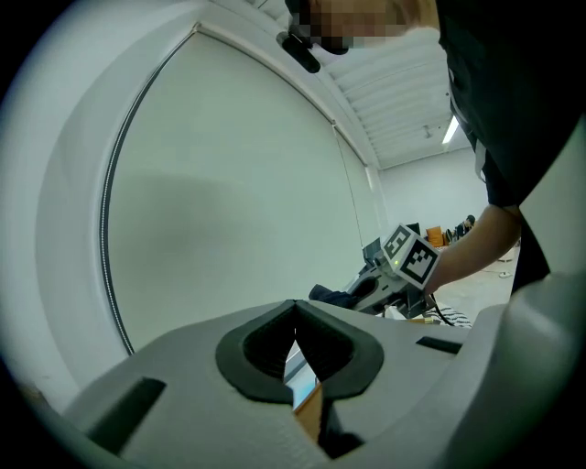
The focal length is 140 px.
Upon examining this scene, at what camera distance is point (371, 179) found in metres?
2.850

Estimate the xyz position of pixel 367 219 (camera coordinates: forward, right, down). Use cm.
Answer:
(192.4, 113.7, -23.4)

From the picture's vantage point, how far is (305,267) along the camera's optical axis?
0.671 meters

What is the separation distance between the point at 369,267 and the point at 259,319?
169.5cm

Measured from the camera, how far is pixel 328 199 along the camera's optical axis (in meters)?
0.994

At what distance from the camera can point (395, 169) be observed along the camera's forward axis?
10.703ft

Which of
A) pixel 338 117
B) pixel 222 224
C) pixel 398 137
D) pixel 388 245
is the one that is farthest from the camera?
pixel 398 137

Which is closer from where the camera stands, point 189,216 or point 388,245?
point 388,245

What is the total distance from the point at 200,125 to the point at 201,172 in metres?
0.206

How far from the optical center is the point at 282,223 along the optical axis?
23.79 inches

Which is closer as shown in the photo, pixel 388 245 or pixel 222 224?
pixel 388 245

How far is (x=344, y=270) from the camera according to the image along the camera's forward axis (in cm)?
101.0

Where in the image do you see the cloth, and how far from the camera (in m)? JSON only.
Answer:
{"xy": [331, 297], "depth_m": 0.232}

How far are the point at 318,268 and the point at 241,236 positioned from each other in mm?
474

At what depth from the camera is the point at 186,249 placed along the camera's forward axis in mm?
325

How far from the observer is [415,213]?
118.15 inches

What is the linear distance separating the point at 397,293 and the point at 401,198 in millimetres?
4284

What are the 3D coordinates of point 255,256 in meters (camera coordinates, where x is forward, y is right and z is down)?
(0.484, -0.132, 0.077)
